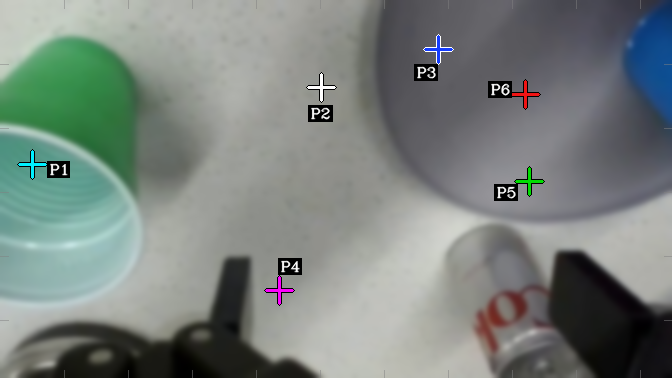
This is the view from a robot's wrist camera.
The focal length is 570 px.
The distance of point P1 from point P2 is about 15.9 cm.
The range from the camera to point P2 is 32.8 cm.
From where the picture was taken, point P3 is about 32.1 cm away.
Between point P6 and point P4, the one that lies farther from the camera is point P4.
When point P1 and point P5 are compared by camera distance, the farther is point P5.
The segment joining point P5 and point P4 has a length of 19.1 cm.
